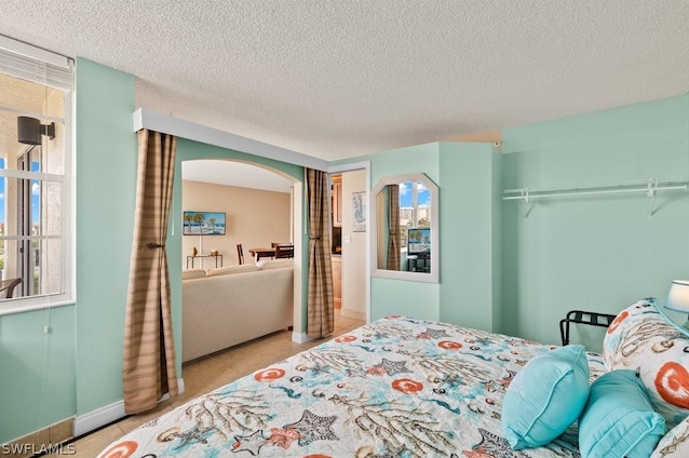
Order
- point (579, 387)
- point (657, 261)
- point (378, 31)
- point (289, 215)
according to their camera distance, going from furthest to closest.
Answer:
point (289, 215)
point (657, 261)
point (378, 31)
point (579, 387)

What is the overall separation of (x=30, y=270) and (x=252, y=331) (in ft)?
7.10

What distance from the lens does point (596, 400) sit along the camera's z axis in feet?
3.34

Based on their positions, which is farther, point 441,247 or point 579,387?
point 441,247

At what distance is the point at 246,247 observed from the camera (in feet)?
28.2

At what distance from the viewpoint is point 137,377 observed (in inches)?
89.6

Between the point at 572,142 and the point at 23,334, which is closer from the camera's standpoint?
the point at 23,334

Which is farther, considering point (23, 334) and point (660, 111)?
point (660, 111)

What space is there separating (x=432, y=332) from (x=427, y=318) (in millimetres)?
1160

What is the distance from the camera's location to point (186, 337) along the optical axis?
3098mm

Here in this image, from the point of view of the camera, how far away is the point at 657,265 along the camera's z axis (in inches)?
106

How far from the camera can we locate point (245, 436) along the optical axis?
1077mm

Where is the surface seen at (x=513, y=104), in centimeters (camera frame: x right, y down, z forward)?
(155, -114, 283)

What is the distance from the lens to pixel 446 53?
2027 millimetres

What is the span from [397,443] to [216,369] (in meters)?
2.52

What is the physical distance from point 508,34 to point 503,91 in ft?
2.74

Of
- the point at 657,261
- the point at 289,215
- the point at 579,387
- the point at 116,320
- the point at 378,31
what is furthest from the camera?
the point at 289,215

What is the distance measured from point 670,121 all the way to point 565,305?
1.84 m

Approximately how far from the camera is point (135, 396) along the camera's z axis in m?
2.26

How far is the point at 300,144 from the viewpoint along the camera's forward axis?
13.7 ft

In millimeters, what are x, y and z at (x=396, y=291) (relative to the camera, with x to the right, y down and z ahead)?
(603, 715, 3559)

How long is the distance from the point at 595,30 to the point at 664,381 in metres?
1.85

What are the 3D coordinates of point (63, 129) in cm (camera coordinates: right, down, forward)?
(-194, -69, 213)
